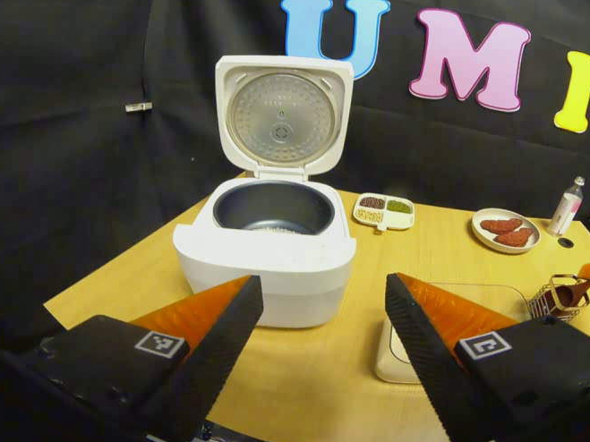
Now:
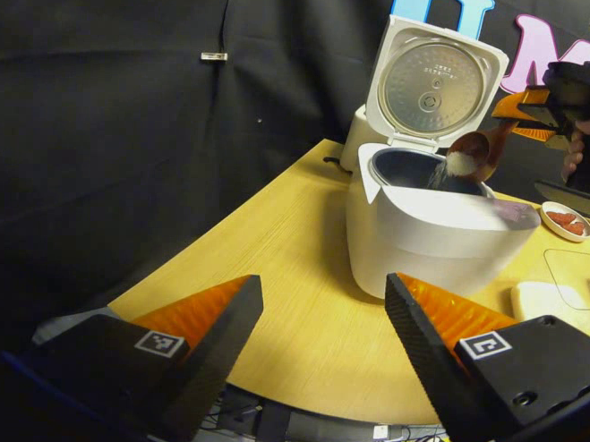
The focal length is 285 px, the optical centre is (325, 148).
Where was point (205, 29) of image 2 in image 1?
[126, 82]
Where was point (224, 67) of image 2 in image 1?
[150, 115]
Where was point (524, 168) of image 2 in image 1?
[458, 176]
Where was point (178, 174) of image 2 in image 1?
[128, 213]
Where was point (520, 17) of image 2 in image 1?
[422, 13]
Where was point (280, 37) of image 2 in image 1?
[192, 78]
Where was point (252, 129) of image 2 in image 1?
[185, 166]
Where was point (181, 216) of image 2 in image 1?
hidden
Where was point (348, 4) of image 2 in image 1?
[245, 38]
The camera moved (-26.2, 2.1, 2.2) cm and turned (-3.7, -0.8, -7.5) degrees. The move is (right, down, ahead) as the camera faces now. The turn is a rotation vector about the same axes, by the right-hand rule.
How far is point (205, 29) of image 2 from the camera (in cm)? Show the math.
Match in image 1: (126, 82)
Lens distortion: too large to triangulate
Depth ≈ 75.1 cm
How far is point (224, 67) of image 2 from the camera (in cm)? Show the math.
Match in image 1: (150, 115)
Lens distortion: too large to triangulate
Depth ≈ 86.9 cm
